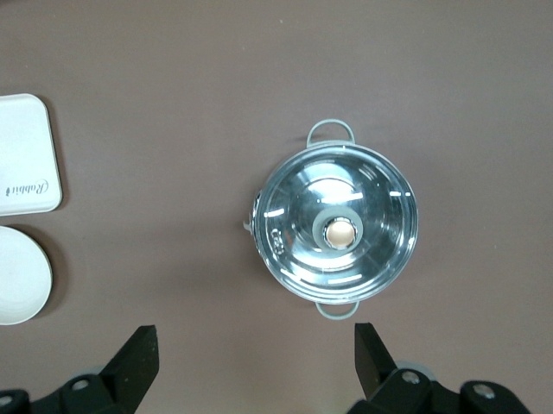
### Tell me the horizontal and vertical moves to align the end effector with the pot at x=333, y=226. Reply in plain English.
The move is 3.4 inches right and 0.1 inches up.

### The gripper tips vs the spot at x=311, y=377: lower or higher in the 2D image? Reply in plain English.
In the 2D image, the gripper tips appear higher than the spot at x=311, y=377.

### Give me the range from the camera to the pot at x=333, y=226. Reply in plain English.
About 17.4 inches.

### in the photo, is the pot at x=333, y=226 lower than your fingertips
No.

